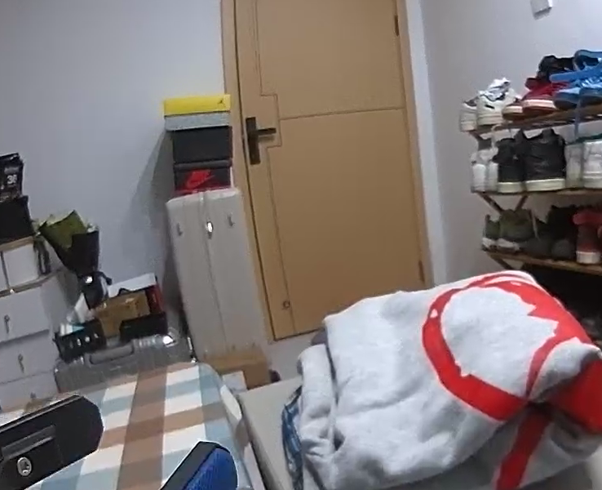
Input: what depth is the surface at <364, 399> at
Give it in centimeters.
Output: 34.5 centimeters
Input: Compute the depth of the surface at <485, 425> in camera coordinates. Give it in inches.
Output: 11.2 inches
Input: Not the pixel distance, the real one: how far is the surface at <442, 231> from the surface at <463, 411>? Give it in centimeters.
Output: 223.6 centimeters
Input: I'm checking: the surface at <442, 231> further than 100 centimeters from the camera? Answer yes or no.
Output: Yes
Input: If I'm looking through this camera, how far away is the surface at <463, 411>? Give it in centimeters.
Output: 29.5 centimeters
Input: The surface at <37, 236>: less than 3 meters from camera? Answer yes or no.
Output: Yes
